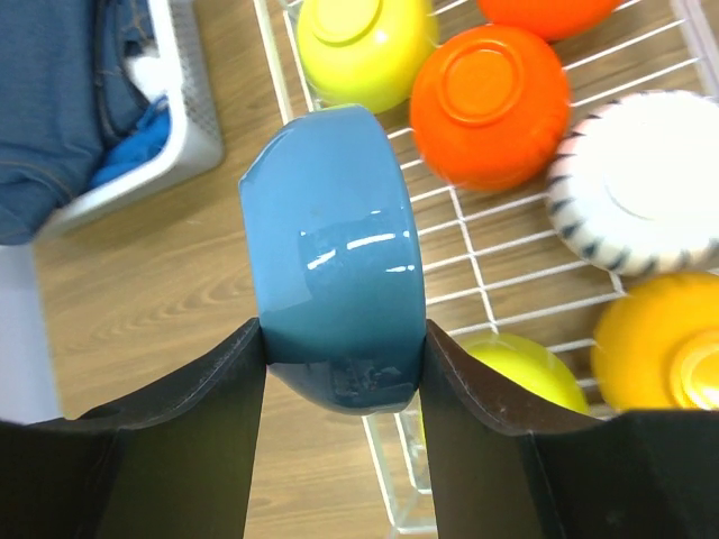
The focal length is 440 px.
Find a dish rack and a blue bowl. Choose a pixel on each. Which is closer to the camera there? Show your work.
Dish rack: at (500, 270), depth ≈ 35.5 cm
Blue bowl: at (333, 241), depth ≈ 11.8 cm
Depths: 11.8 < 35.5
Closer: blue bowl
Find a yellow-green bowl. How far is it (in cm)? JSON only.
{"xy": [365, 49], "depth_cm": 29.7}
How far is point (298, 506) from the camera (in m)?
0.416
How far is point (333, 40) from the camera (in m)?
0.294
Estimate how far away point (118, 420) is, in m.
0.070
